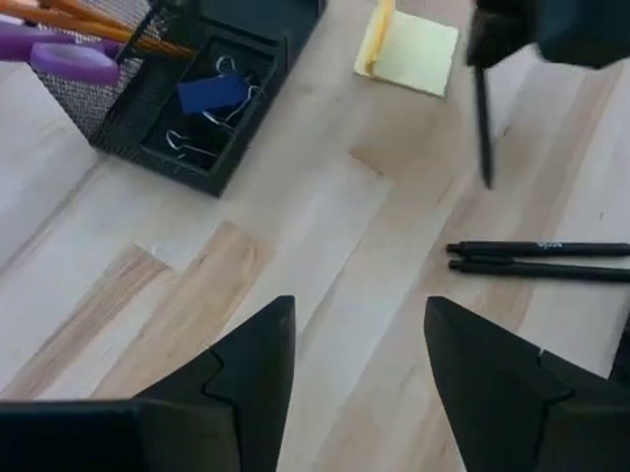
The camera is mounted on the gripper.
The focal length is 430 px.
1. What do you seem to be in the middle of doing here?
I seem to be sorting or tidying stationery on a table.
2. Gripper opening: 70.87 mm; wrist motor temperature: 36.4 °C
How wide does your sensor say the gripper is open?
The gripper opening reads 70.87 mm.
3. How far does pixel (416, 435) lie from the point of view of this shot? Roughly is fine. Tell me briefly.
0.26 metres or so.
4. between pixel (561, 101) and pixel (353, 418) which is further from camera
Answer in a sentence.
Pixel (561, 101) is further.
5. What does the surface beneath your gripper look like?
Light and tan wood-grain planks
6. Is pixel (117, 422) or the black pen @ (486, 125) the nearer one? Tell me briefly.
Pixel (117, 422), I think.
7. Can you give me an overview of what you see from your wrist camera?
I see a wooden surface with a black desk organizer at the upper left, holding binder clips, a blue item and something with purple handles. Two black pens lie side by side on the right, and a pale yellow square that looks like a sticky note pad is near the top. My dark gripper fingers are at the bottom, and a blurry dark object is at the upper right.
